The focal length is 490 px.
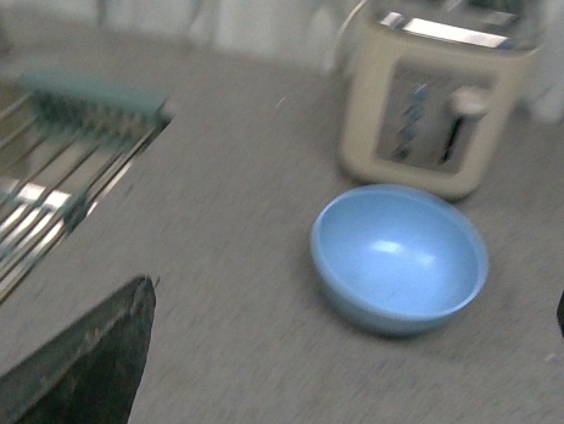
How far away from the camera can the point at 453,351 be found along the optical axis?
1.221 feet

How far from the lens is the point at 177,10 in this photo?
2.378 ft

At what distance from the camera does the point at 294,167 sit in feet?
1.748

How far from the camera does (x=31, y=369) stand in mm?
74

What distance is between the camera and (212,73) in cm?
68.3

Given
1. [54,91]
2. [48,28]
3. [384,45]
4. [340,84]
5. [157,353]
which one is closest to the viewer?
[157,353]

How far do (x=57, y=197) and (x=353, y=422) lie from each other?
404 mm

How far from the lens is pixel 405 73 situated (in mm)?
407

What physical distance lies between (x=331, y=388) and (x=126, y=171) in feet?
1.025

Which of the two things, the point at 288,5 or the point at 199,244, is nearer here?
the point at 199,244

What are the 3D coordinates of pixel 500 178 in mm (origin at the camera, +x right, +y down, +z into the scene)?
(250, -38, 544)

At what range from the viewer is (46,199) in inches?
21.49

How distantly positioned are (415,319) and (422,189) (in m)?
0.188

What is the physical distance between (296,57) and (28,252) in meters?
0.447

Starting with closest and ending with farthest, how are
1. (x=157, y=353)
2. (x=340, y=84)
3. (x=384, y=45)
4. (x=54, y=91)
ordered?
(x=157, y=353), (x=384, y=45), (x=54, y=91), (x=340, y=84)

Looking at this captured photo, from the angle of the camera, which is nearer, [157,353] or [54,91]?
[157,353]

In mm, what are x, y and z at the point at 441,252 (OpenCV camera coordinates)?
(138, 35, 415)

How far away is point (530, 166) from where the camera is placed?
567 millimetres

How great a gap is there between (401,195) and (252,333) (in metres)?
0.174

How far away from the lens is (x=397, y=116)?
433 mm

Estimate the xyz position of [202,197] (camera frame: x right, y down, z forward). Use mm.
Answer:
(-78, -14, 487)

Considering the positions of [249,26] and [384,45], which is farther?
[249,26]

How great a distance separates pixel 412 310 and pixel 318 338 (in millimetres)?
83
